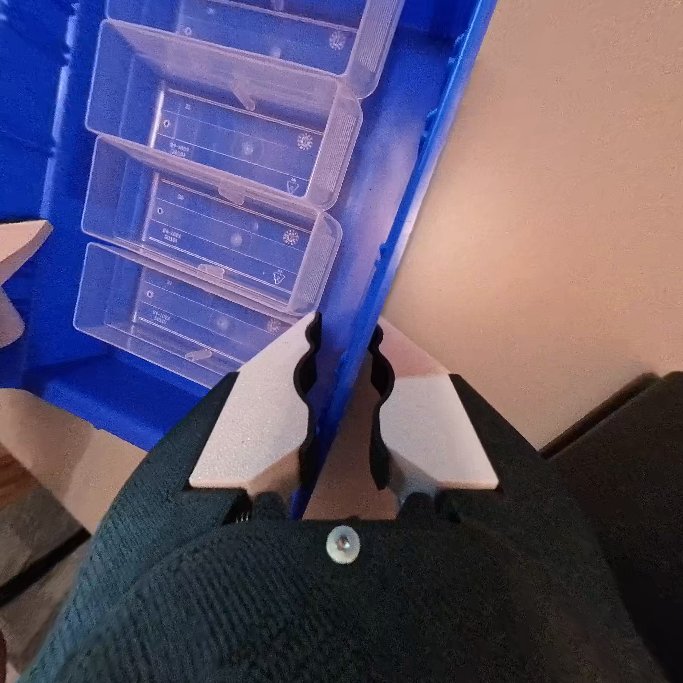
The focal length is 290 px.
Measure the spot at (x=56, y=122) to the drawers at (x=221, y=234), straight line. 94 mm
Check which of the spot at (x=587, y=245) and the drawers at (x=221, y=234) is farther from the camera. The drawers at (x=221, y=234)
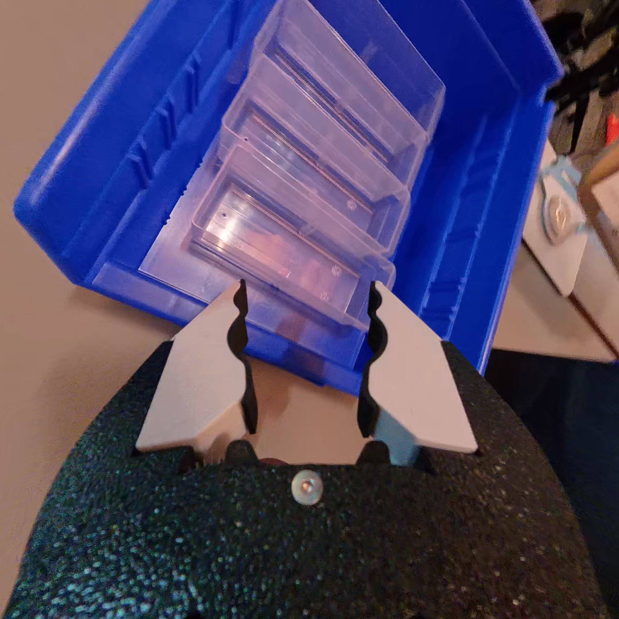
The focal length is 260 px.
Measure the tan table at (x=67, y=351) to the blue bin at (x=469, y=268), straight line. 267 mm
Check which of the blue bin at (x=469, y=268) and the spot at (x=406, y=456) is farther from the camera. The blue bin at (x=469, y=268)
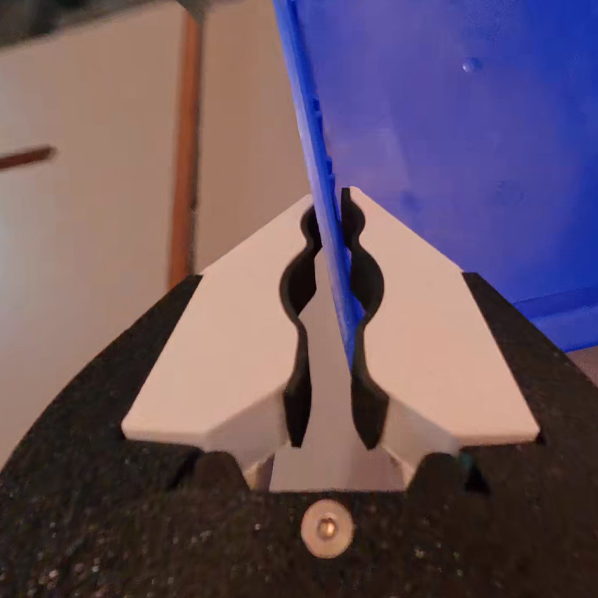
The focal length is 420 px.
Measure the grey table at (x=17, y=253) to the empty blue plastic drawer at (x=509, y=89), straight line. 471 mm
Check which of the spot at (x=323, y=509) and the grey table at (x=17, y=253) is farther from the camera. The grey table at (x=17, y=253)
